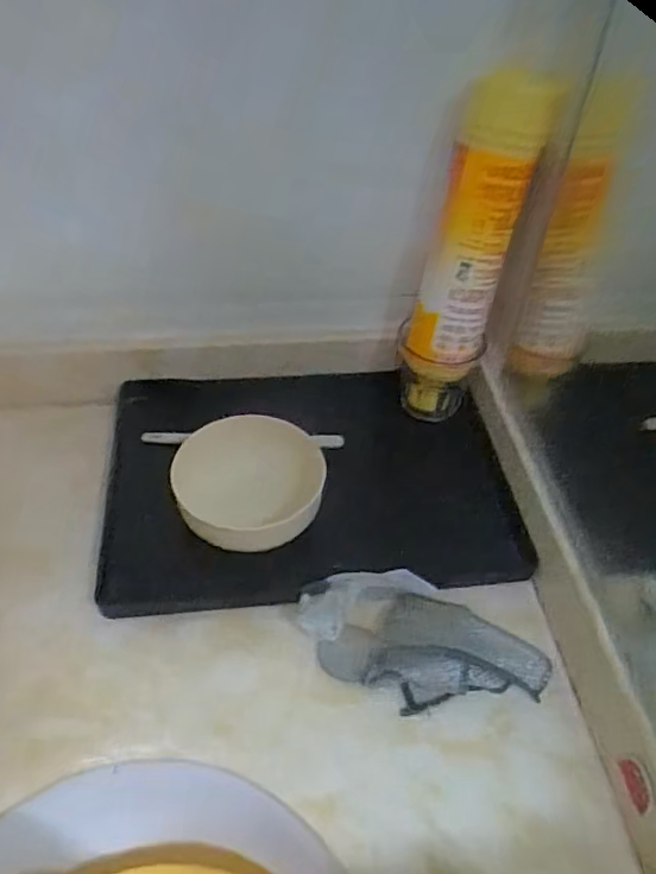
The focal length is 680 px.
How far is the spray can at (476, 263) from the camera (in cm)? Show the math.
Edges: (527, 68), (414, 417)
Actual size ~ 27.4 cm
Apparent size = sqrt((527 - 414)**2 + (417 - 68)**2) = 367 px
Depth = focal length * actual size / apparent size = 680 * 27.4 / 367 = 50.8 cm
